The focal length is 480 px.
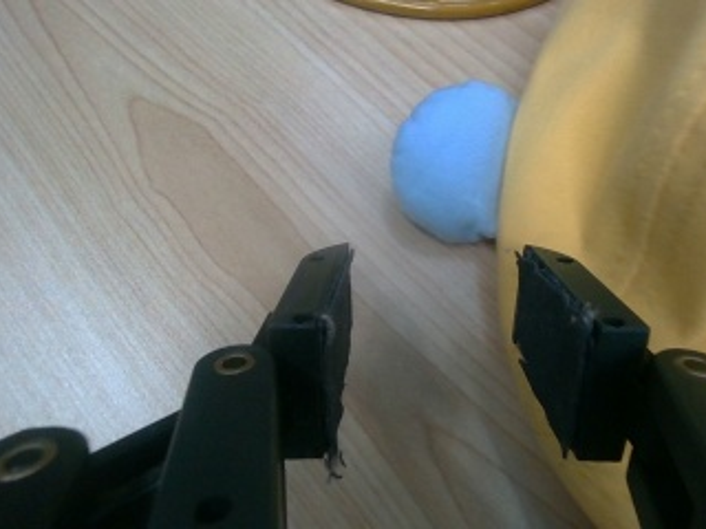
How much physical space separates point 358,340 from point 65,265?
0.079m

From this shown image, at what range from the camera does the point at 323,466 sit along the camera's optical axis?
0.111 meters

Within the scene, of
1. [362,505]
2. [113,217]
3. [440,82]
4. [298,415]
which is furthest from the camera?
[440,82]

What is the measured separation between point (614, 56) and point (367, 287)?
9.6cm

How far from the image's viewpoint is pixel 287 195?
0.457 feet

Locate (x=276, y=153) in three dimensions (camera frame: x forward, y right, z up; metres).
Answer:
(0.145, -0.022, 0.033)

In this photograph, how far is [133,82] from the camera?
154 mm

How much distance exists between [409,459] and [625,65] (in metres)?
0.125

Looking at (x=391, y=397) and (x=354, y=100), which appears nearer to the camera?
(x=391, y=397)

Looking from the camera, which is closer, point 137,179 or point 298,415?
point 298,415

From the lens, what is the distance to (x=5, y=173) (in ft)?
0.462

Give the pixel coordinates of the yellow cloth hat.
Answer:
(693, 188)

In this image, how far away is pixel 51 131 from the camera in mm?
146

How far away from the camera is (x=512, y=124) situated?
0.408 ft

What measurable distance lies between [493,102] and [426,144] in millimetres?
20

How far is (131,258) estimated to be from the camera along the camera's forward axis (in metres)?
0.131

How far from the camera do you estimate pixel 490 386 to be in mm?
119

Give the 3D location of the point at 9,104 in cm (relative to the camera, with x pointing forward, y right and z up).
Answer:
(15.0, -10.2, 4.8)
